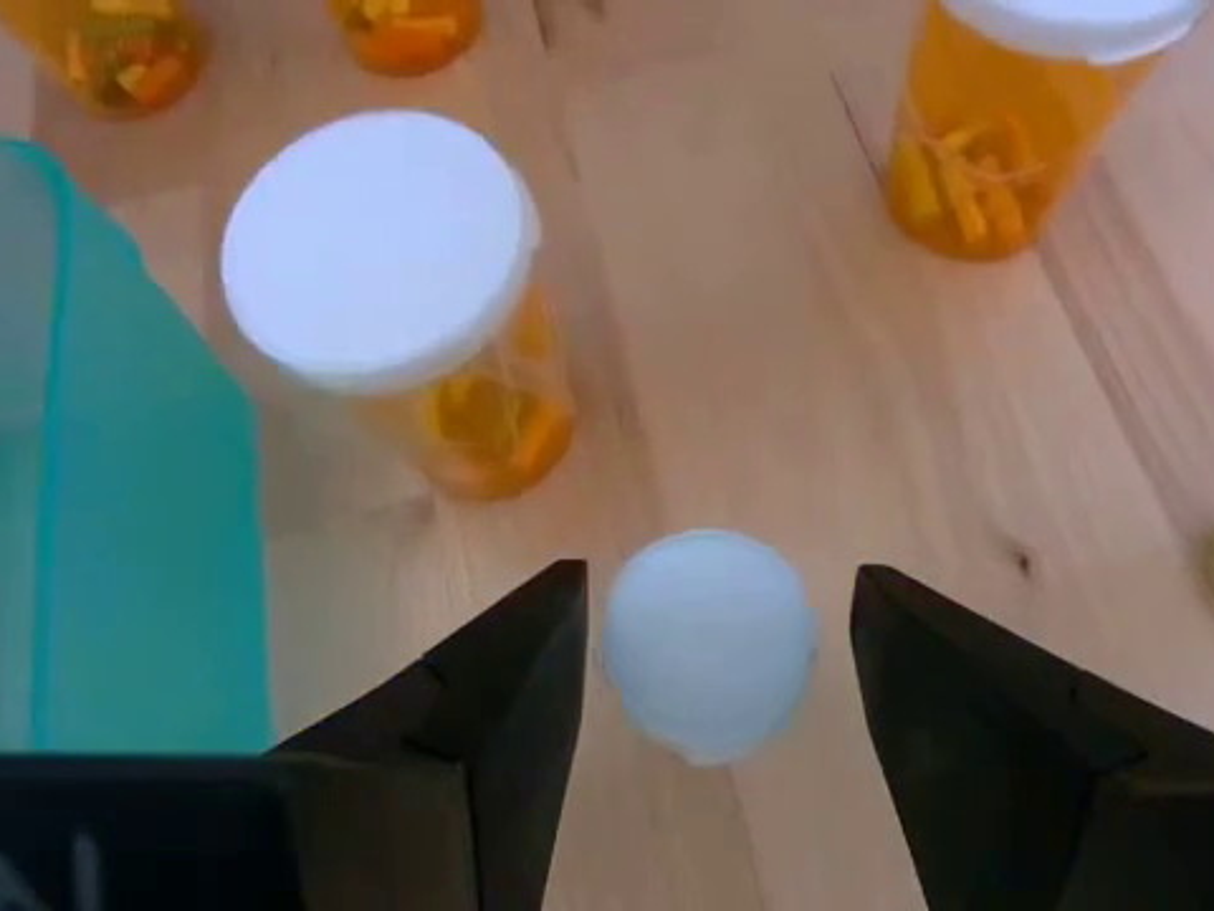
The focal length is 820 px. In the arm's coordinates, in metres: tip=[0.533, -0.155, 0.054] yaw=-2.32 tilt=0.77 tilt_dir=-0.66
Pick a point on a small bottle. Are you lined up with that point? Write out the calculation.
Small bottle: at (1028, 72)
Where the gripper would land if lowered vertically: (728, 675)
Offset right in the picture ~ 0.054 m
Offset up in the picture ~ 0.086 m
Picture right, in the arm's axes = (cos(yaw), sin(yaw)) = (cos(-2.32), sin(-2.32)) = (-0.681, -0.732)
Picture up, in the arm's axes = (-sin(yaw), cos(yaw)) = (0.732, -0.681)
Move = offset right * picture right + offset up * picture up = 0.054 * (-0.681, -0.732) + 0.086 * (0.732, -0.681) = (0.026, -0.098) m
Goal = tip + move = (0.533, -0.155) + (0.026, -0.098) = (0.559, -0.253) m
Length of the move = sqrt(0.026**2 + (-0.098)**2) = 0.101 m
Lined up (within 0.02 m)? 0.101 >= 0.02, so no
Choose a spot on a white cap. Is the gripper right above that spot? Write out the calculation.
White cap: at (380, 239)
Where the gripper would land if lowered vertically: (728, 675)
Offset right in the picture ~ -0.047 m
Offset up in the picture ~ 0.052 m
Picture right, in the arm's axes = (cos(yaw), sin(yaw)) = (cos(-2.32), sin(-2.32)) = (-0.681, -0.732)
Picture up, in the arm's axes = (-sin(yaw), cos(yaw)) = (0.732, -0.681)
Move = offset right * picture right + offset up * picture up = -0.047 * (-0.681, -0.732) + 0.052 * (0.732, -0.681) = (0.070, -0.001) m
Goal = tip + move = (0.533, -0.155) + (0.070, -0.001) = (0.603, -0.156) m
Length of the move = sqrt(0.070**2 + (-0.001)**2) = 0.070 m
Lined up (within 0.02 m)? 0.070 >= 0.02, so no
